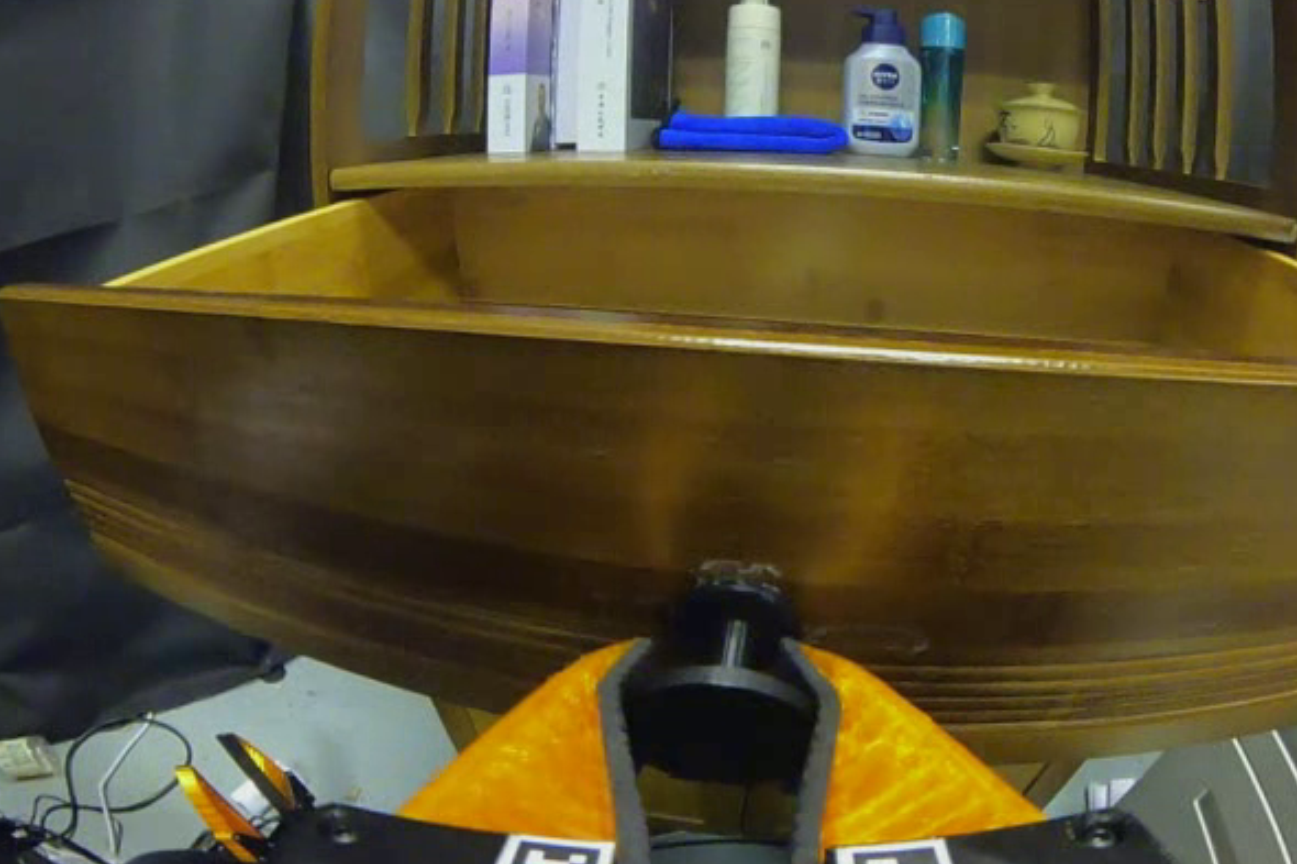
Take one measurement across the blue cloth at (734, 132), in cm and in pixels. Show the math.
True size ~ 13.2 cm
Opposite edges: (660, 131), (845, 135)
Size in pixels = sqrt((845 - 660)**2 + (135 - 131)**2) = 185 px
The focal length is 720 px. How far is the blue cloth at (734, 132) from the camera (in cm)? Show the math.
Distance from the camera = focal length * true size / size in pixels = 720 * 13.2 / 185 = 51.4 cm
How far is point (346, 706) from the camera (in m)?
0.845
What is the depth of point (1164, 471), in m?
0.134
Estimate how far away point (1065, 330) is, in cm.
43.0
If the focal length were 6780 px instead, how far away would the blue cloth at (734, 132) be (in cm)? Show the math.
Distance from the camera = focal length * true size / size in pixels = 6780 * 13.2 / 185 = 483.8 cm
